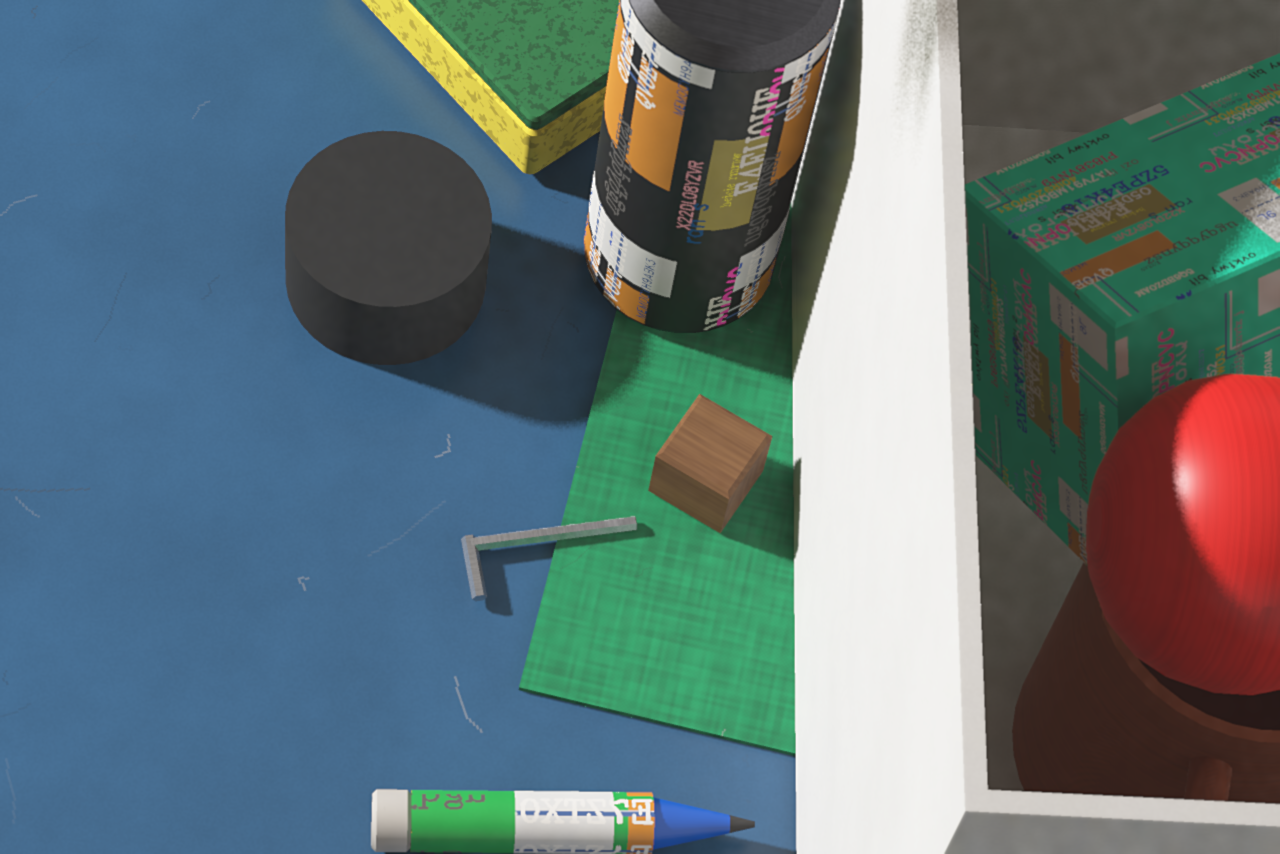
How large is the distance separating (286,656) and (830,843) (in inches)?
6.25

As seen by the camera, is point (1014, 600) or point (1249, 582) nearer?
point (1249, 582)

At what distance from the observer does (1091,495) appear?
67.5 cm

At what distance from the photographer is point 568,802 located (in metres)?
0.794

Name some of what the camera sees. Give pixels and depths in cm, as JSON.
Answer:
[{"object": "hex key", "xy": [530, 538], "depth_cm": 83.9}, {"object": "can", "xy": [701, 153], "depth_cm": 79.3}]

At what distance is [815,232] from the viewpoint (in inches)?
33.12

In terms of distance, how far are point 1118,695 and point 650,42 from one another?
19.0 centimetres

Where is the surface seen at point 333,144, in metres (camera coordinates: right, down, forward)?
(-0.082, -0.076, 0.859)

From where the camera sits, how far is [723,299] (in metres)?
0.859

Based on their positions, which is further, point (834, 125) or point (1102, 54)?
point (1102, 54)

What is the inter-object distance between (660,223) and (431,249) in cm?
6.4

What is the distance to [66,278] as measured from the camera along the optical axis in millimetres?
868

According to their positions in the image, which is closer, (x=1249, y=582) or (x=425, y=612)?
(x=1249, y=582)

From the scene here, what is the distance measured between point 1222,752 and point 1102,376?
0.104 metres

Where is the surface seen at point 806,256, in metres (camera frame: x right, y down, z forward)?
(0.045, -0.046, 0.857)

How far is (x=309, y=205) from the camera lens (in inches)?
33.43

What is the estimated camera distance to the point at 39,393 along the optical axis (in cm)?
85.1

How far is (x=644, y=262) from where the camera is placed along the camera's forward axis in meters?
0.844
